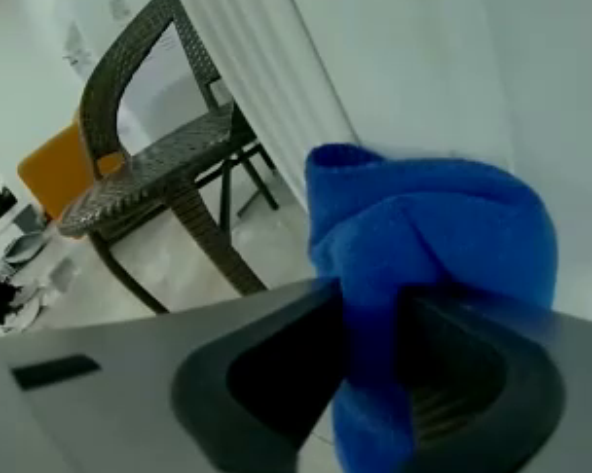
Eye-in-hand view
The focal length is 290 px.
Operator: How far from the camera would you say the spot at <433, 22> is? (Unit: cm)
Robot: 5.1 cm
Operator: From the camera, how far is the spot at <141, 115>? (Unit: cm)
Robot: 72.8 cm
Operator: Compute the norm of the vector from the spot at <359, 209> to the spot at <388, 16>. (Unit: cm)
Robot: 6.1 cm
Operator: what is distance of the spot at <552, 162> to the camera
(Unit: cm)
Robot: 6.3 cm
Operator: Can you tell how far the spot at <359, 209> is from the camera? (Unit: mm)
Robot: 97 mm
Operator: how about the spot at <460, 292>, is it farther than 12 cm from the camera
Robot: no
